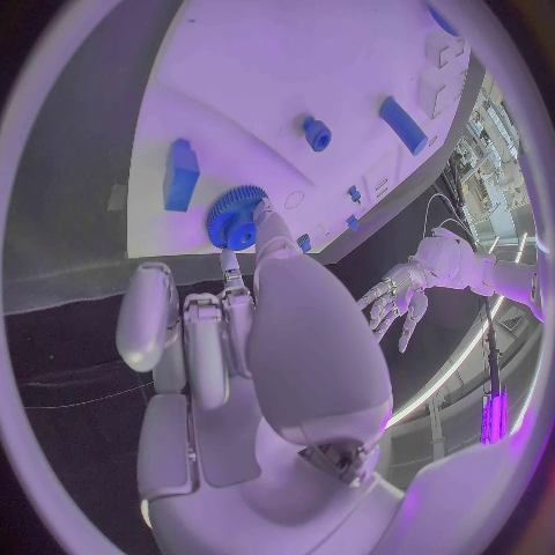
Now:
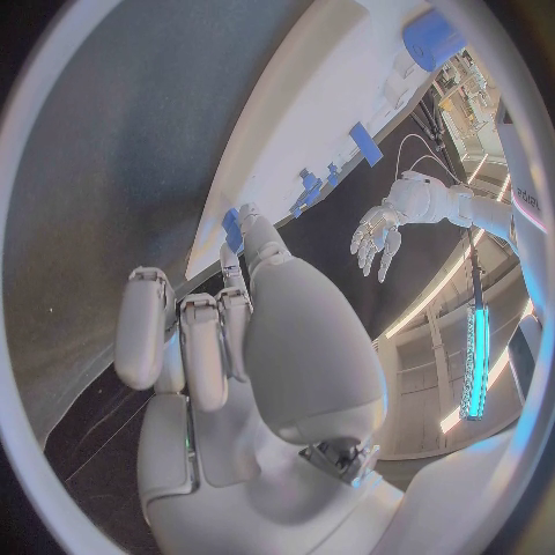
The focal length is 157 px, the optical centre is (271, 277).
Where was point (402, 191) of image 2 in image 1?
[432, 248]
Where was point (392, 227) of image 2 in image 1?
[418, 288]
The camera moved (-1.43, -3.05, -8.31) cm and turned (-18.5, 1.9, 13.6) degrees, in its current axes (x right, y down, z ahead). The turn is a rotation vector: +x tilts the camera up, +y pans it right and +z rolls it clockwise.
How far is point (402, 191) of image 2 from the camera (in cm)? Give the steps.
Same point in image 1: (432, 248)
Lens distortion: too large to triangulate
Depth ≈ 28.4 cm
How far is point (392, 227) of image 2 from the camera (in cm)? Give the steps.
Same point in image 1: (418, 288)
Lens distortion: too large to triangulate
Depth ≈ 31.7 cm
